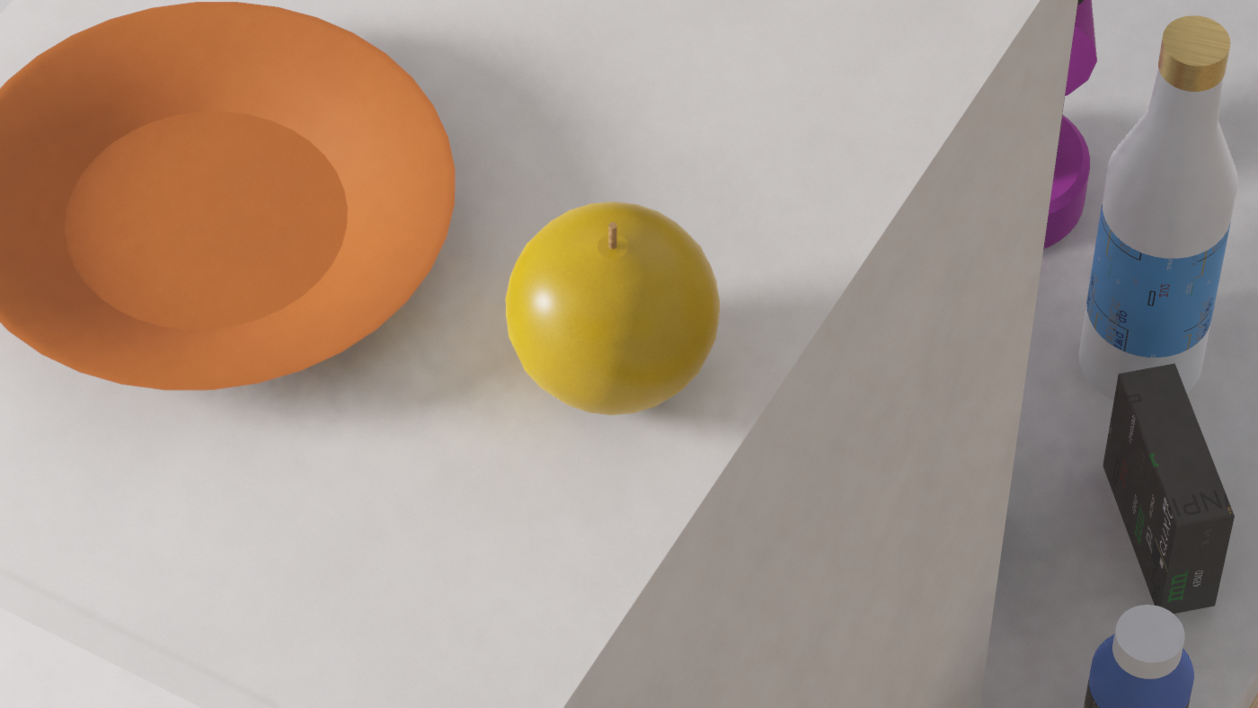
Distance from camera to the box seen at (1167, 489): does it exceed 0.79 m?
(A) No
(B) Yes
B
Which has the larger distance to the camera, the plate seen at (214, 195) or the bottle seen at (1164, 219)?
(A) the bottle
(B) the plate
A
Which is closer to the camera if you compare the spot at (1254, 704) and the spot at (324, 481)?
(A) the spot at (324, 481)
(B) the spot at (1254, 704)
A
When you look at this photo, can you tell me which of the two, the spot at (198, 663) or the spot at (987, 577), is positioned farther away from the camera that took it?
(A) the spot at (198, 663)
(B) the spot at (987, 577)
B
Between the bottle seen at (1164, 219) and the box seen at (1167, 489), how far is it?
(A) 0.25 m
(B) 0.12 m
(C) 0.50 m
B
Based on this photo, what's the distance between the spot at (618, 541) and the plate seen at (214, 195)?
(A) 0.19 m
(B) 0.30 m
A
